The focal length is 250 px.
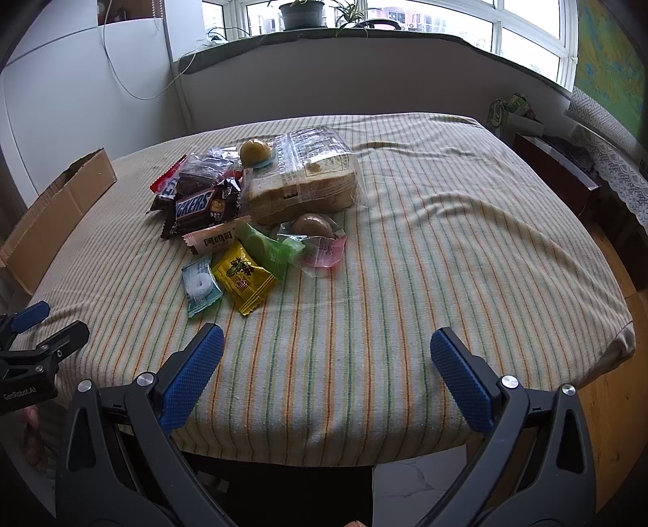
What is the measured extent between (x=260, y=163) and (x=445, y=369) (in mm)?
182

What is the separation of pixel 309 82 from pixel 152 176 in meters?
0.570

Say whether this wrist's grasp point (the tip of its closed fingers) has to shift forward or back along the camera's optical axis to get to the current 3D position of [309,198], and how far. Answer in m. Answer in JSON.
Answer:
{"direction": "forward", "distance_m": 0.036}

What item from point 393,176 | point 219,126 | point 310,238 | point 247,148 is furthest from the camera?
point 219,126

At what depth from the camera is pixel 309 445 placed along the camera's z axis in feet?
0.295

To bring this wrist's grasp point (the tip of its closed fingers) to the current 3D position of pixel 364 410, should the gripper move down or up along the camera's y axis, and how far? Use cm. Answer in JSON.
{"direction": "down", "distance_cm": 3.1}

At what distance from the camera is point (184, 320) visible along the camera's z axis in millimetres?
127

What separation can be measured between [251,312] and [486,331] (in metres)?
0.131

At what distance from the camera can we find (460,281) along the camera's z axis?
13.6 cm

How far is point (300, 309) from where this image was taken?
131 mm

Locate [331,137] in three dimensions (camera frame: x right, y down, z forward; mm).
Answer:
(5, -97, 189)

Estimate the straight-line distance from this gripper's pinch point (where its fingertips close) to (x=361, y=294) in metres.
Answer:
0.025

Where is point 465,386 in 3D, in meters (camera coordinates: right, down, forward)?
(0.050, 0.047, 0.071)

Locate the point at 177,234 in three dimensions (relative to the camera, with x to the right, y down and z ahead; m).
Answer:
(-0.119, -0.018, 0.177)

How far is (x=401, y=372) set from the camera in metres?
0.105

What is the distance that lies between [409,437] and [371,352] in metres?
0.048

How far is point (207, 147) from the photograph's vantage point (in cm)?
31.0

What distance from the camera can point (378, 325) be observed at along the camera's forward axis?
0.122 meters

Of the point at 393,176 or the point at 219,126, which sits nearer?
the point at 393,176

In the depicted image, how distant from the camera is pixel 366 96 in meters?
0.644

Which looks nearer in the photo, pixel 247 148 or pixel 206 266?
pixel 206 266

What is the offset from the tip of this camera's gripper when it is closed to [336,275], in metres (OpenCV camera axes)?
(0.006, -0.026, 0.016)

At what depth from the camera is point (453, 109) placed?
2.113 ft

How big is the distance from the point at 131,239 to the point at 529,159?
2.910 feet

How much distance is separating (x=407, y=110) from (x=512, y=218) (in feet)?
2.217

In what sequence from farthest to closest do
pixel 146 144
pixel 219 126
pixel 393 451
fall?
pixel 219 126 > pixel 146 144 > pixel 393 451

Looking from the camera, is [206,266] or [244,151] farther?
[244,151]
